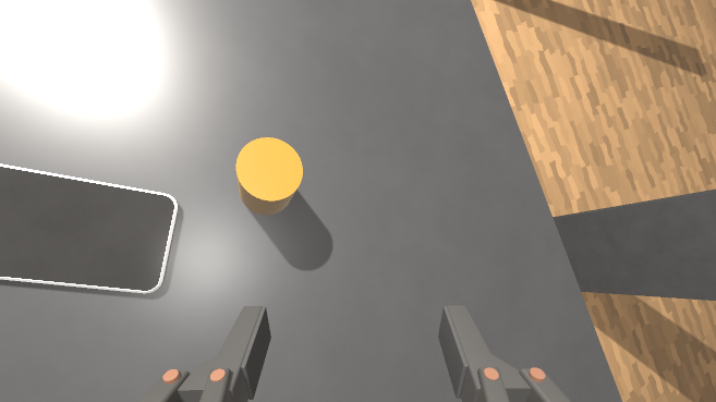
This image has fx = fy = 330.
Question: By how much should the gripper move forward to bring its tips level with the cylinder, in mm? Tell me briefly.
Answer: The cylinder: 109 millimetres.

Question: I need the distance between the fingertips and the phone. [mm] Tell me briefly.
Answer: Around 225 millimetres to the phone.

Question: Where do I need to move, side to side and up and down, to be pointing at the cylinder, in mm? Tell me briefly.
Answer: It needs 58 millimetres to the left and 30 millimetres up.

